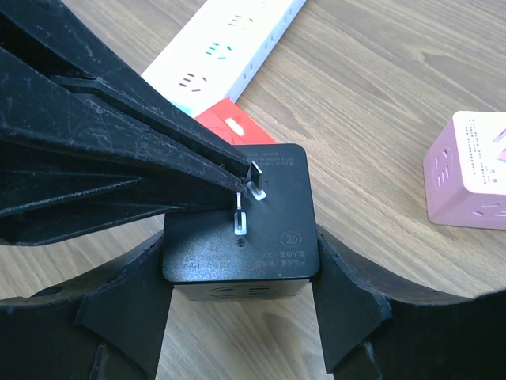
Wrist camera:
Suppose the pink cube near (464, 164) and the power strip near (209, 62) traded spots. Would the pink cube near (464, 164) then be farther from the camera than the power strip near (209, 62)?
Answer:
yes
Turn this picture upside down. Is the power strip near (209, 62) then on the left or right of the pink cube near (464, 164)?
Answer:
right
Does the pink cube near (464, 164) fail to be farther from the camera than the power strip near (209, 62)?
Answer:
yes
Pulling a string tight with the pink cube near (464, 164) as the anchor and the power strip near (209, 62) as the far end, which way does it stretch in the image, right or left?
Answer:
left
